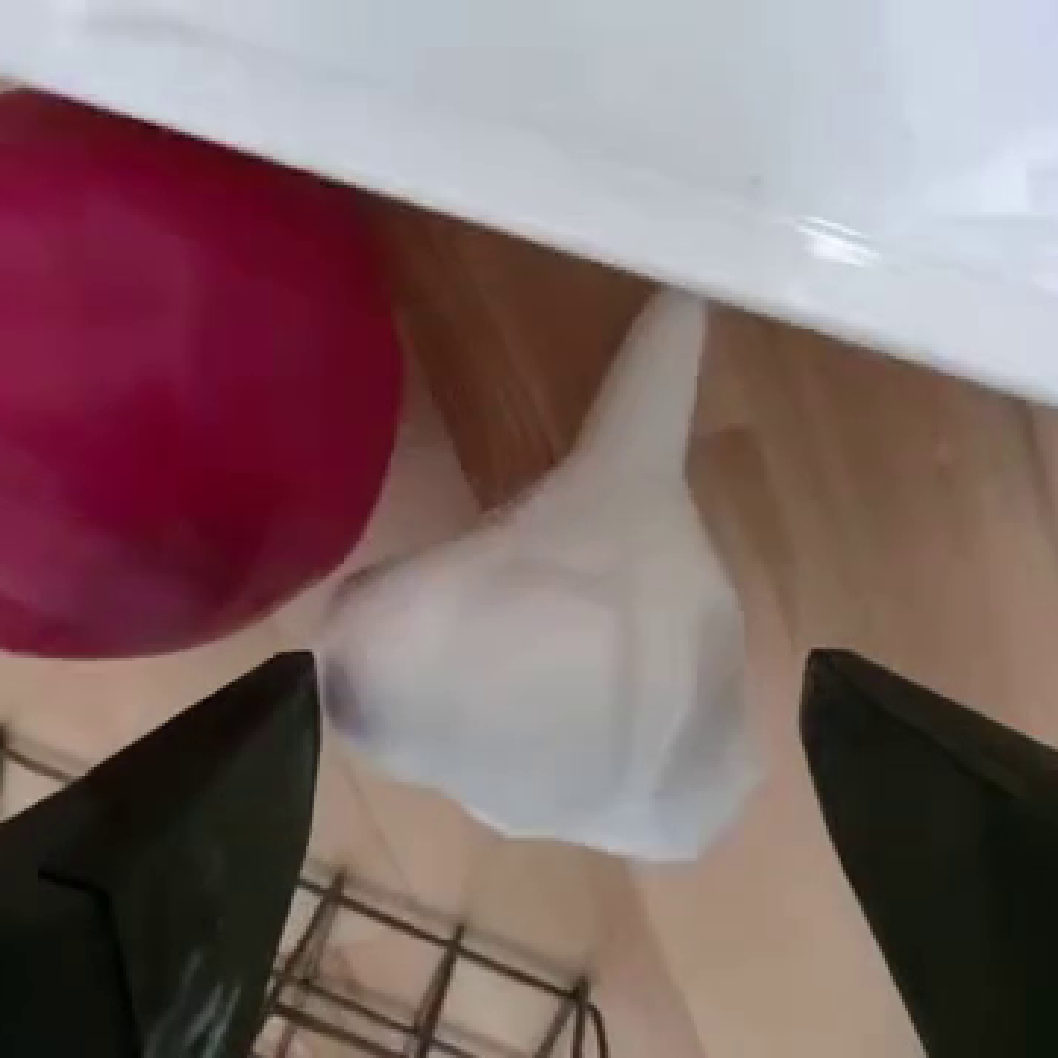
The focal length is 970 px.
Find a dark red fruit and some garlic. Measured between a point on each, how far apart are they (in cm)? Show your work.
Dark red fruit: at (113, 365), depth ≈ 9.2 cm
Garlic: at (565, 662), depth ≈ 10.4 cm
Offset across the image ≈ 5.4 cm
Depth offset = 10.4 - 9.2 = 1.2 cm
Distance = √(offset across the image² + depth offset²) = √(5.4² + 1.2²) = 5.5 cm
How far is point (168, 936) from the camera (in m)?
0.069
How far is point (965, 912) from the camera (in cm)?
7.7
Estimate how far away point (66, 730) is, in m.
0.188
